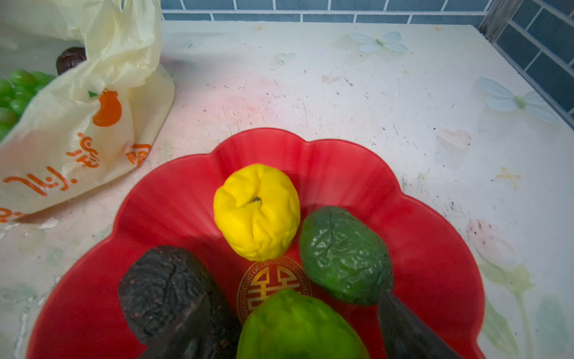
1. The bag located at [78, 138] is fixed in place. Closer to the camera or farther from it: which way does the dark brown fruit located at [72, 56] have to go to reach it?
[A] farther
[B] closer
[B] closer
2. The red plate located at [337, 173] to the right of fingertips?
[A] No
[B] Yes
[B] Yes
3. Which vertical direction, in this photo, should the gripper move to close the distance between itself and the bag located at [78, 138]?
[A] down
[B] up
[B] up
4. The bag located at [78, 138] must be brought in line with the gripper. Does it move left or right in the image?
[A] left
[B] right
[B] right
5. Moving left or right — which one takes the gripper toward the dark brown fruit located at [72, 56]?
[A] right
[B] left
[B] left
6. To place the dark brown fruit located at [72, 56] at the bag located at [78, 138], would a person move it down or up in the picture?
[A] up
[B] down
[B] down
